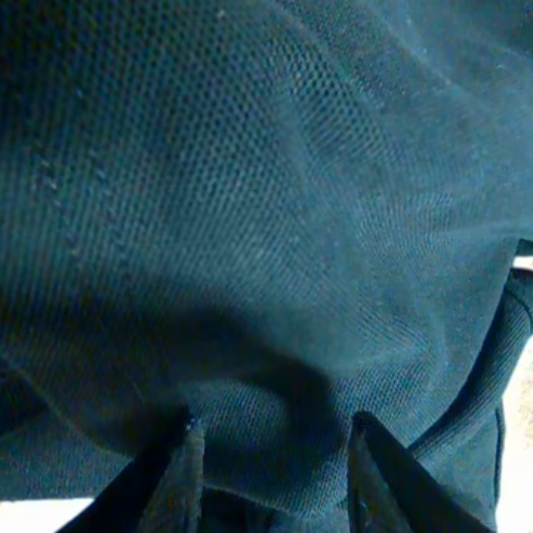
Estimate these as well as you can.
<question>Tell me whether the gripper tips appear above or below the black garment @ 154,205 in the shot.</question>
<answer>below</answer>
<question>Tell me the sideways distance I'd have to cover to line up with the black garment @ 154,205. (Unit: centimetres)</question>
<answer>1.7 centimetres left</answer>
